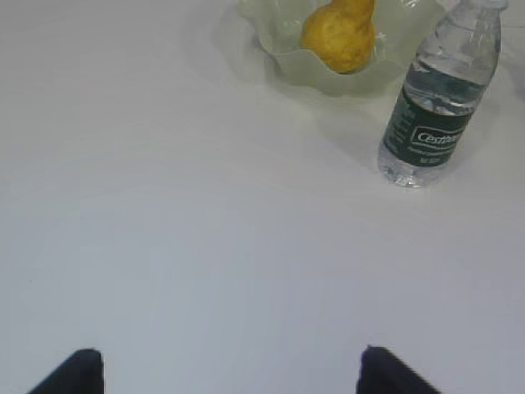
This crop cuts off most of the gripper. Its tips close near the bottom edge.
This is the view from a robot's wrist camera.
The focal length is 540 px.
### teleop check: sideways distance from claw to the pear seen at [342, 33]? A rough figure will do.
right: 10 cm

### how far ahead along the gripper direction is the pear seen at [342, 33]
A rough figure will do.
41 cm

